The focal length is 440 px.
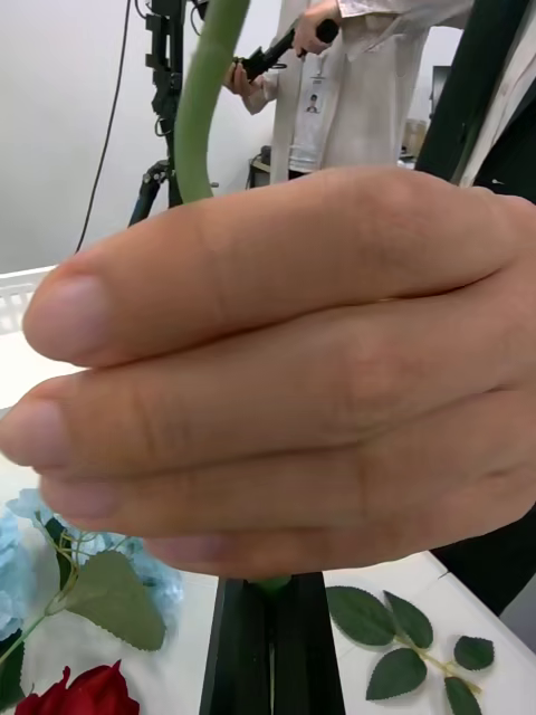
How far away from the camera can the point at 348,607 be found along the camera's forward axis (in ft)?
1.350

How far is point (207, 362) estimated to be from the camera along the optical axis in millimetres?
71

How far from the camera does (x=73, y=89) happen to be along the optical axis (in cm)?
167.7

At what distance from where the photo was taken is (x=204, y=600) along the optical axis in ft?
1.371

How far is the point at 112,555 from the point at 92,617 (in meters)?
0.069

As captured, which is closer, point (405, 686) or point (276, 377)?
point (276, 377)

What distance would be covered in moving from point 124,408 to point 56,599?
0.439 meters

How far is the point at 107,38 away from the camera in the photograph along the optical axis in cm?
164.1

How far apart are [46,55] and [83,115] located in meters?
0.224

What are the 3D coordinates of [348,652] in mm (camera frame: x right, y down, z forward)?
(77, 261, 385)

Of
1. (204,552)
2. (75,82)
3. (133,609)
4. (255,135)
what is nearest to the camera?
(204,552)

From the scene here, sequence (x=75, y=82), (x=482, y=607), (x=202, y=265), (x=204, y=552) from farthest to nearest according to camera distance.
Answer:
(x=75, y=82) > (x=482, y=607) > (x=204, y=552) > (x=202, y=265)

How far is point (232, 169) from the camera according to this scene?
2.368m

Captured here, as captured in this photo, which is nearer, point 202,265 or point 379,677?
point 202,265

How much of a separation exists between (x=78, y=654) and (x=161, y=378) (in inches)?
16.50

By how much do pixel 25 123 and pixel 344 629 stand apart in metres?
1.964

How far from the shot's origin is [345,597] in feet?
1.373

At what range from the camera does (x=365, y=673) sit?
1.222 ft

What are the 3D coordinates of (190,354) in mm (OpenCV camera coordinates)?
(-12, -1, 72)

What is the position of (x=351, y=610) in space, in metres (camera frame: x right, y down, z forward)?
(0.083, 0.237, 0.410)

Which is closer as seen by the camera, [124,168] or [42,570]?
[42,570]

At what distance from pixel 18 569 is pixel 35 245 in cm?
182.4

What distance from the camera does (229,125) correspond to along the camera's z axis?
2.209m
